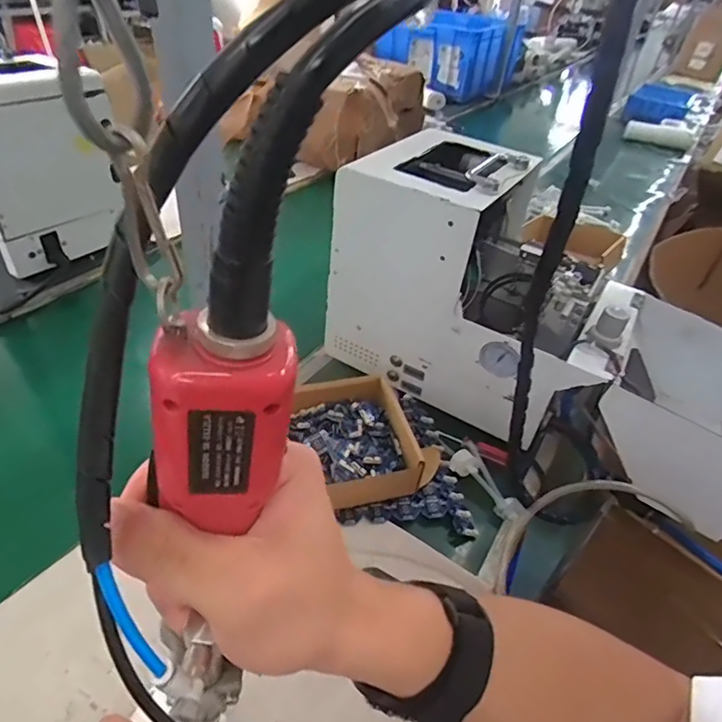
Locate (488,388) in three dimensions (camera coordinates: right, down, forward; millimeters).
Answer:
(151, 32, 613)

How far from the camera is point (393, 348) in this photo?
659mm

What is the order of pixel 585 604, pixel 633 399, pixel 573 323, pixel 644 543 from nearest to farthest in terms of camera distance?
pixel 633 399, pixel 573 323, pixel 644 543, pixel 585 604

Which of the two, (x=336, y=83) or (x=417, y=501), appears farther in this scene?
(x=336, y=83)

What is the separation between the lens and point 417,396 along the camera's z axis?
0.68 metres

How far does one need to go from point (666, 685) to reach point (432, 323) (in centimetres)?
40.0

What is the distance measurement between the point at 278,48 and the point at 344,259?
0.50m

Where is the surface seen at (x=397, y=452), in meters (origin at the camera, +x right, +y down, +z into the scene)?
(0.040, 0.102, 0.580)

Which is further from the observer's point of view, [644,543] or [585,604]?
[585,604]

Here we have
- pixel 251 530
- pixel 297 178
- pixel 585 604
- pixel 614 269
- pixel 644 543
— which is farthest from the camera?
pixel 297 178

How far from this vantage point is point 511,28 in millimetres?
1874

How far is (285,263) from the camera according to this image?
1.48m

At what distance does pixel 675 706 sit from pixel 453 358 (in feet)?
1.29

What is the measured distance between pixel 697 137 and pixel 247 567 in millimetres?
2800

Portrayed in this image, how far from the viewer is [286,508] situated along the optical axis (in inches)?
7.60

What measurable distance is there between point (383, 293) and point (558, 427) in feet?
0.88

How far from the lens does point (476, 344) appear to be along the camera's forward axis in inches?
23.23

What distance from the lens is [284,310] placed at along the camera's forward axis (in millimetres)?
1535

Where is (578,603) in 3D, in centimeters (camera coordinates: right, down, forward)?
(33.8, 37.7, 80.8)

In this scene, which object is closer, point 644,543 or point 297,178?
point 644,543

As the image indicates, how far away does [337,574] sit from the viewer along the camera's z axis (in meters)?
0.20

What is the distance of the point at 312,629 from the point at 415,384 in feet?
1.62

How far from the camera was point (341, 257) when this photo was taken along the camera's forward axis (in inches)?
24.41
